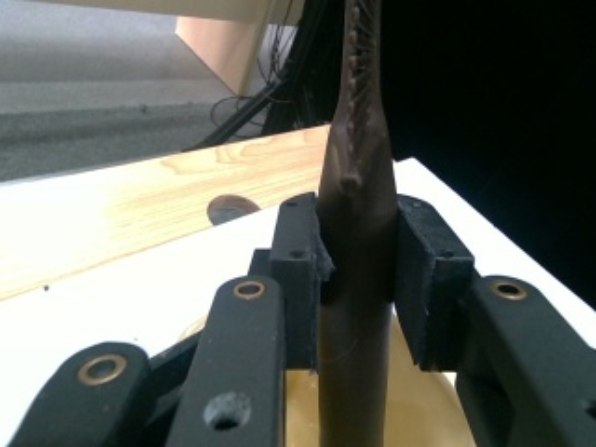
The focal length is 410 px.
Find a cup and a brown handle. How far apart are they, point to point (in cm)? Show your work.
Cup: at (419, 410), depth ≈ 14.3 cm
Brown handle: at (356, 176), depth ≈ 9.1 cm
Difference in the image plane ≈ 8.2 cm
Depth difference = 14.3 − 9.1 = 5.2 cm
Straight-line distance = √(difference in the image plane² + depth difference²) = √(8.2² + 5.2²) = 9.7 cm
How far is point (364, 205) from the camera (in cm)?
9.2
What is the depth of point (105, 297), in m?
0.229
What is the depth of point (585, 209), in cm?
94.2
